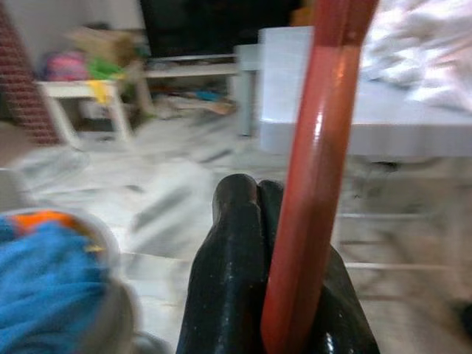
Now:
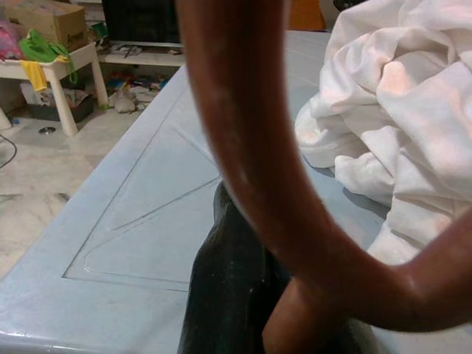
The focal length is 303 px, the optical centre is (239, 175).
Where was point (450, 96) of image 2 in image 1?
[439, 18]
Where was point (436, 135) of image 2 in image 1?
[435, 33]
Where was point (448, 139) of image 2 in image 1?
[439, 33]
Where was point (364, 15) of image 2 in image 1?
out of view
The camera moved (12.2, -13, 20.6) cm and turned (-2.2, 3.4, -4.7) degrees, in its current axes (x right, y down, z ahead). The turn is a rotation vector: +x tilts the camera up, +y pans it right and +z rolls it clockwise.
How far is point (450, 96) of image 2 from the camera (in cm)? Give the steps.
Same point in image 1: (439, 18)
Lens distortion: small
With the camera's turn undone = (439, 18) rotated by (2.2, -3.4, 4.7) degrees = (430, 25)
Parallax in y = 25 - 96 = -71 px
Pixels from centre = 25 - 175 = -150 px
Depth = (focal length × move down - pixels from centre × move ahead) / parallax = (303 × (-13) - (-150) × 20.6) / (-71) = (-3939 - (-3090)) / (-71) = -849 / (-71) = 12.0 cm
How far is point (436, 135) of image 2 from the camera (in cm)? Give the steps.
Same point in image 1: (435, 33)
Lens distortion: small
With the camera's turn undone = (435, 33) rotated by (2.2, -3.4, 4.7) degrees = (425, 40)
Parallax in y = 40 - 135 = -95 px
Pixels from centre = 40 - 175 = -135 px
Depth = (focal length × move down - pixels from centre × move ahead) / parallax = (303 × (-13) - (-135) × 20.6) / (-95) = (-3939 - (-2781)) / (-95) = -1158 / (-95) = 12.2 cm
